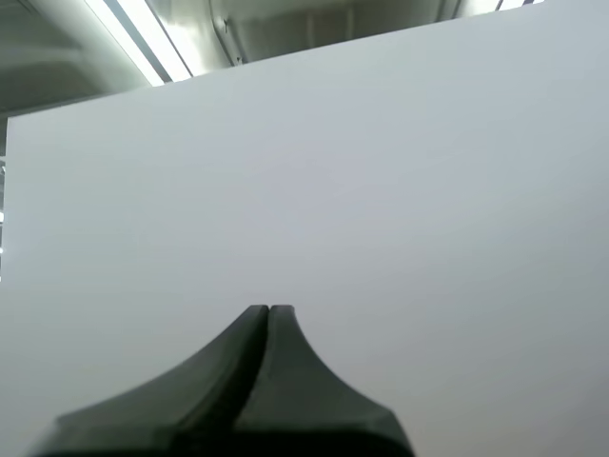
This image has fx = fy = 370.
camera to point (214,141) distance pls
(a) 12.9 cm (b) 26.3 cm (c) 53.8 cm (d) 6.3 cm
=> (c)
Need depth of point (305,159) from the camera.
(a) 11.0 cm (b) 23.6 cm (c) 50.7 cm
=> (c)
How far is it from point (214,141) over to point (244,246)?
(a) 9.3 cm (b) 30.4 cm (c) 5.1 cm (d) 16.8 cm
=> (d)
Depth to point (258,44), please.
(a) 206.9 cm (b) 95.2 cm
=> (a)
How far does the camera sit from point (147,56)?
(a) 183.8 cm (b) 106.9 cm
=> (a)
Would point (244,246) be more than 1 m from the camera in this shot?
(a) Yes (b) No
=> (b)
